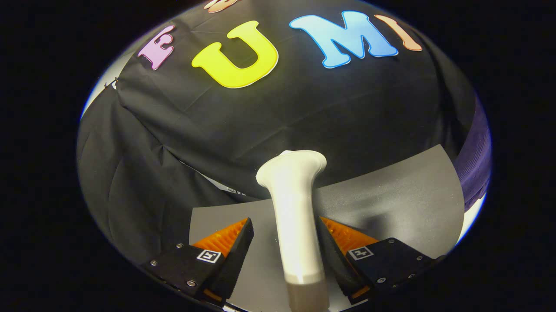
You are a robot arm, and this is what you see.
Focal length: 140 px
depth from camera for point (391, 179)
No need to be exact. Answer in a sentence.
I'd say 14 cm.

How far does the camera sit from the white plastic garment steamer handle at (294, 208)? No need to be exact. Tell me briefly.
Estimated at 15 cm.

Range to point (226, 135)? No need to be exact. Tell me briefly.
Roughly 61 cm from the viewpoint.

